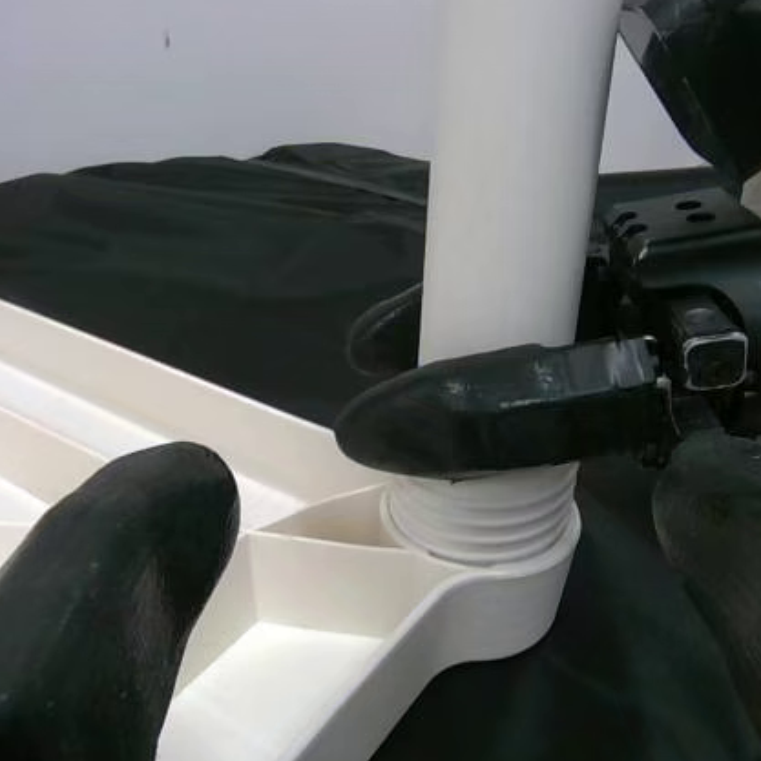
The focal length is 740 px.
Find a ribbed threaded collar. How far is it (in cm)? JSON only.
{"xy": [480, 530], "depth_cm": 17.7}
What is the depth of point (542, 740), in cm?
18.6
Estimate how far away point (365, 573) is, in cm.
18.8
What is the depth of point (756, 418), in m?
0.157
